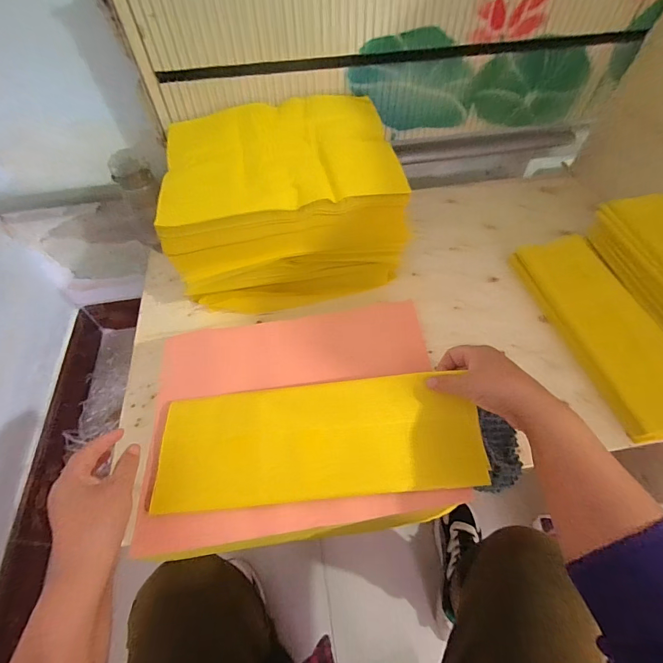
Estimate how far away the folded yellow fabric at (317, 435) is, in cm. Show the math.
Endpoints: (157, 458), (480, 426)
Real size ≈ 36.1 cm
Size in pixels = sqrt((480 - 157)^2 + (458 - 426)^2) = 325 px
Focal length ≈ 350 px
Depth = focal length * real size / size in pixels = 350 * 36.1 / 325 = 38.9 cm
